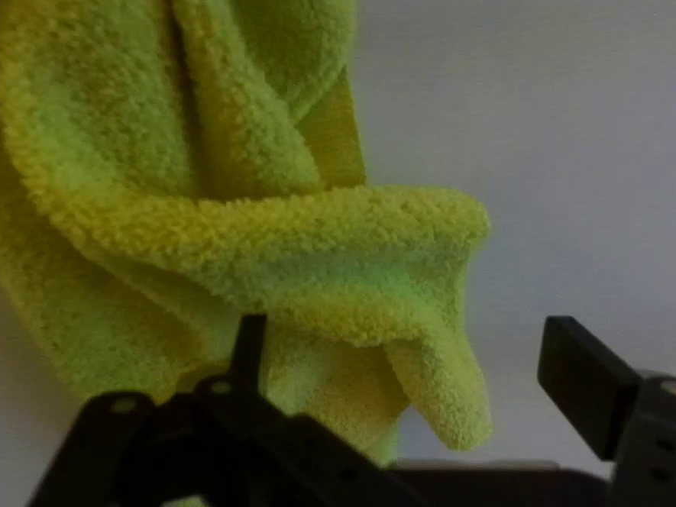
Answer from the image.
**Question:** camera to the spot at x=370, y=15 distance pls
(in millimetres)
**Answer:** 161 mm from the camera.

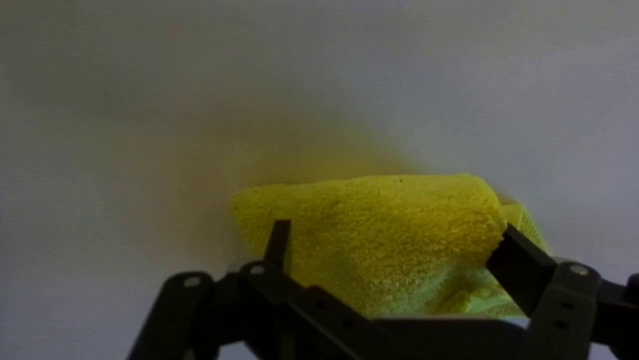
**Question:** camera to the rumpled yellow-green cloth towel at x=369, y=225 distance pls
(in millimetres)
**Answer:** 154 mm from the camera.

